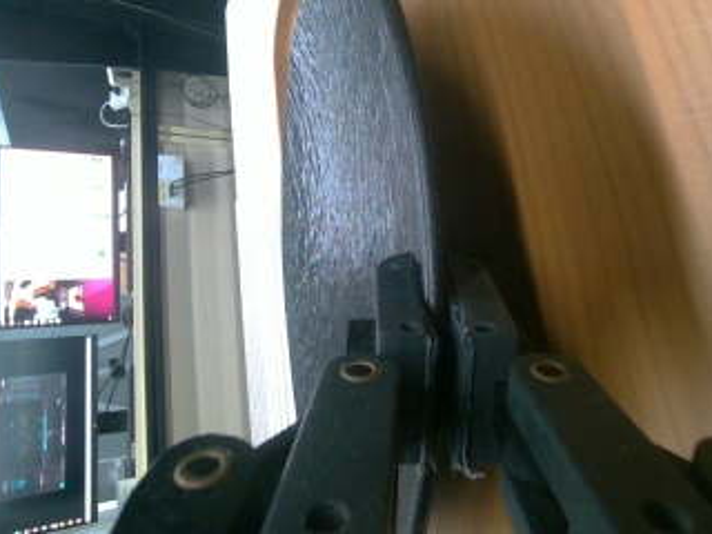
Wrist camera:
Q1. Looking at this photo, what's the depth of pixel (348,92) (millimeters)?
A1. 180

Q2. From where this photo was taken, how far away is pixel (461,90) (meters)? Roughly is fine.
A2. 0.15

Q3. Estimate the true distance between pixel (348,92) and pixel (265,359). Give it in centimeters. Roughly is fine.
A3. 29

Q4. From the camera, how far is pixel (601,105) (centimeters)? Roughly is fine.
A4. 10

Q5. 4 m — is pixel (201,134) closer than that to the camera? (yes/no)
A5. Yes

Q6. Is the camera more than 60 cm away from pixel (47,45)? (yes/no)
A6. Yes

